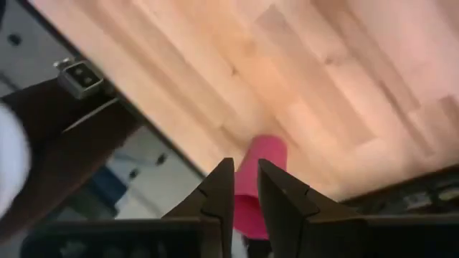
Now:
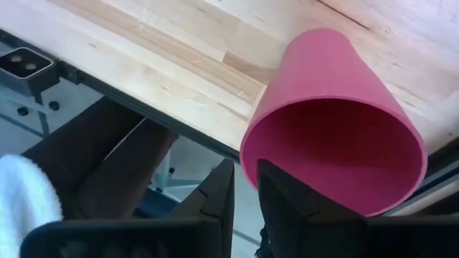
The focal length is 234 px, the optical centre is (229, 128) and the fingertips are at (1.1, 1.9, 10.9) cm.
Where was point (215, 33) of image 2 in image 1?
[220, 113]
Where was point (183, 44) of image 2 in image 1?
[200, 110]
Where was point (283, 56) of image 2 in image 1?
[252, 141]
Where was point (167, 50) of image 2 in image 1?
[188, 109]
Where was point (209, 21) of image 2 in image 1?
[220, 107]
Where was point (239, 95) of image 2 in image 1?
[217, 145]
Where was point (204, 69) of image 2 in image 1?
[204, 126]
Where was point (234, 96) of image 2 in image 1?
[215, 145]
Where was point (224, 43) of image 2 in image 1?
[223, 120]
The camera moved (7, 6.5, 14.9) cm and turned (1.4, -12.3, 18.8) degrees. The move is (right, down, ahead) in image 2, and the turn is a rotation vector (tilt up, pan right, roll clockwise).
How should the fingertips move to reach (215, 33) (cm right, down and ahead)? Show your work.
In image 1: (220, 113)
Lens distortion: small
Corrected for the turn = (220, 113) rotated by (-1.4, 12.3, -18.8) degrees = (266, 114)
Disparity in y = 114 - 33 = 81 px
Pixels from centre = 114 - 128 = -14 px
Depth = (focal length * move down - pixels from centre * move ahead) / disparity = (234 * 6.5 - (-14) * 14.9) / 81 = (1521 - (-208.6)) / 81 = 1729.6 / 81 = 21.4 cm
Right of the camera = (x - centre x) * depth / focal length = (215 - 229) * 21.4 / 234 = -1.3 cm
Down from the camera = (y - centre y) * depth / focal length = (33 - 128) * 21.4 / 234 = -8.7 cm
From the fingertips = (right, down, depth) - fingertips = (-1.3, -8.7, 21.4) - (1.1, 1.9, 10.9) = (-2.4, -10.6, 10.5) cm
Would closing now pinch that exact spot? no
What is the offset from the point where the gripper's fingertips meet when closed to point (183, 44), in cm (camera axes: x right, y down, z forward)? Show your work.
In image 1: (200, 110)
Lens distortion: small
Corrected for the turn = (200, 110) rotated by (-1.4, 12.3, -18.8) degrees = (246, 118)
Disparity in y = 118 - 44 = 74 px
Pixels from centre = 118 - 128 = -10 px
Depth = (focal length * move down - pixels from centre * move ahead) / disparity = (234 * 6.5 - (-10) * 14.9) / 74 = (1521 - (-149)) / 74 = 1670 / 74 = 22.6 cm
Right of the camera = (x - centre x) * depth / focal length = (183 - 229) * 22.6 / 234 = -4.4 cm
Down from the camera = (y - centre y) * depth / focal length = (44 - 128) * 22.6 / 234 = -8.1 cm
From the fingertips = (right, down, depth) - fingertips = (-4.4, -8.1, 22.6) - (1.1, 1.9, 10.9) = (-5.5, -10.0, 11.7) cm
Would closing now pinch that exact spot? no
